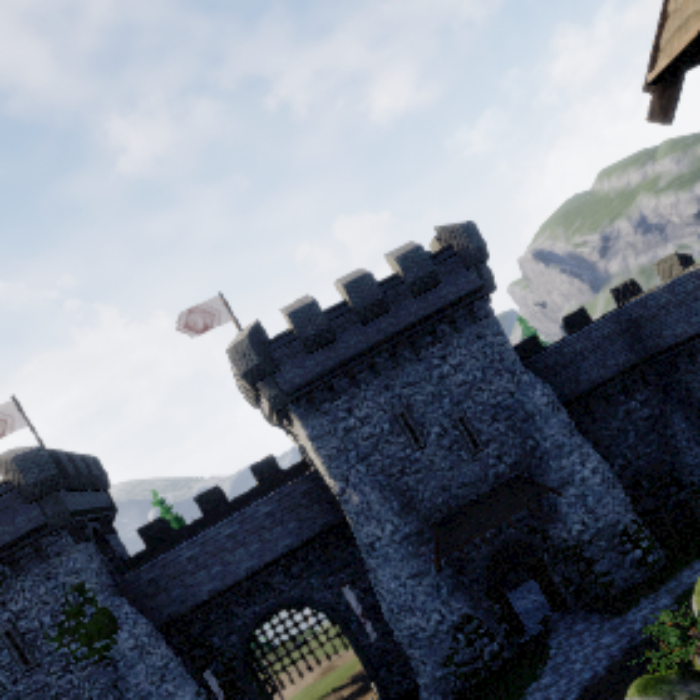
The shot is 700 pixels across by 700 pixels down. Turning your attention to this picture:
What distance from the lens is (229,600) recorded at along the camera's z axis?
1388 inches

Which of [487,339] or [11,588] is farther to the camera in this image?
[487,339]

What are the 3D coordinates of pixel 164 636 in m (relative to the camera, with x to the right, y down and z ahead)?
(-7.94, 12.63, 34.74)

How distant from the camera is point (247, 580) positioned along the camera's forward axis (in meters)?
35.1

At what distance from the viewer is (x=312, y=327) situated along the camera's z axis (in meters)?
33.3

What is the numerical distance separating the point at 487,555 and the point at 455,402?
677 centimetres

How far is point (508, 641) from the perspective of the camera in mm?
32678

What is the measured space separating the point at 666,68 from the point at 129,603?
104 feet

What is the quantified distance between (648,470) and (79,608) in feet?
83.9

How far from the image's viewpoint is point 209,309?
141 ft

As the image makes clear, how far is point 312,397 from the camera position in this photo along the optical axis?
33.6 metres

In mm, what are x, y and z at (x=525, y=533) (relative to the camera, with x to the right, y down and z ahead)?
(7765, 8129, 33735)

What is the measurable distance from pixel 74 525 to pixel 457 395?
54.2 feet

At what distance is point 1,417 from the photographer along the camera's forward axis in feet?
135

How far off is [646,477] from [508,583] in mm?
9782

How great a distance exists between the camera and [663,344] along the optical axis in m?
35.6

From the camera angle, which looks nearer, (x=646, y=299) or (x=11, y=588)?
(x=11, y=588)

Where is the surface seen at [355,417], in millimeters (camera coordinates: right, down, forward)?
(363, 3047, 33889)

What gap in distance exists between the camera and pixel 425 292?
113 feet

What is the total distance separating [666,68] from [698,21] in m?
0.70
